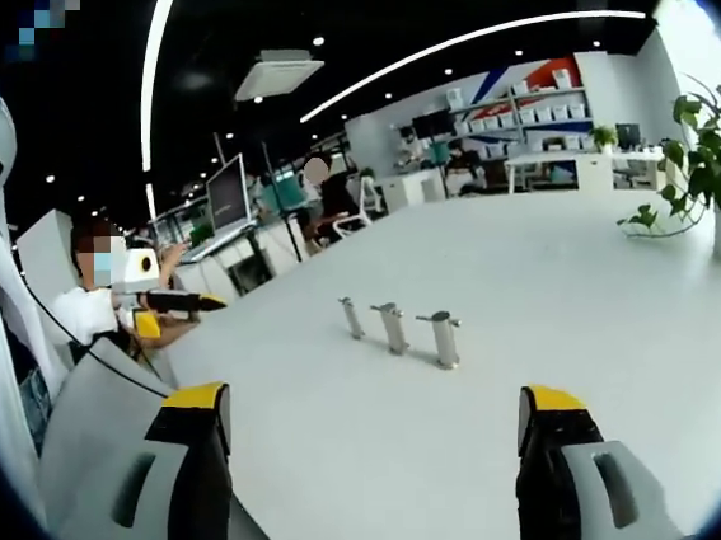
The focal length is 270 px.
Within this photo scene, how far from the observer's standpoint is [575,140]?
132.83 inches

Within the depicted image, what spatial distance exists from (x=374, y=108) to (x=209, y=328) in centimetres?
609.8

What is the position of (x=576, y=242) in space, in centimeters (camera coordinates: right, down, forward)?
(44.5, -5.7, 41.9)

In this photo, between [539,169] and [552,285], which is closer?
[552,285]

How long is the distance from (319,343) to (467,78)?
6278mm

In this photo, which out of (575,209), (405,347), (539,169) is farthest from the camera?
(539,169)

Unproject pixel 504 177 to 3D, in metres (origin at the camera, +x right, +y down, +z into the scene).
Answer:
(2.687, -1.737, 4.306)

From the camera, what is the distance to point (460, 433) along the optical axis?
189mm

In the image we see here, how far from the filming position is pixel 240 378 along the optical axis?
35.6 centimetres

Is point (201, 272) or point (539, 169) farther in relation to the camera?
point (539, 169)

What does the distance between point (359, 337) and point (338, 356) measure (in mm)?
42

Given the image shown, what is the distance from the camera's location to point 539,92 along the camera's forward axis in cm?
341.1

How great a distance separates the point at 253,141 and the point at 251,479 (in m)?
2.28

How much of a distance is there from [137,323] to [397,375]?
0.35 meters

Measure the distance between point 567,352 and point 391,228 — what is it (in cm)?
78.7

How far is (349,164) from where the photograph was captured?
18.354 ft

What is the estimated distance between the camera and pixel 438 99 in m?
4.84

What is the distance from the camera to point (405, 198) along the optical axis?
356.8 centimetres

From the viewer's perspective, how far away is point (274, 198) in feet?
6.82

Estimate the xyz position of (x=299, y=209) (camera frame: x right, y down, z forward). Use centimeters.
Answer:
(-48.5, -48.6, 206.7)

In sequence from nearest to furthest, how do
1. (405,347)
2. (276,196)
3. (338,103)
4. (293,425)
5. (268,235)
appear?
(293,425) < (405,347) < (276,196) < (268,235) < (338,103)

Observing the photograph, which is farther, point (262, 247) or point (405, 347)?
point (262, 247)

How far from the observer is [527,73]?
352.4 cm
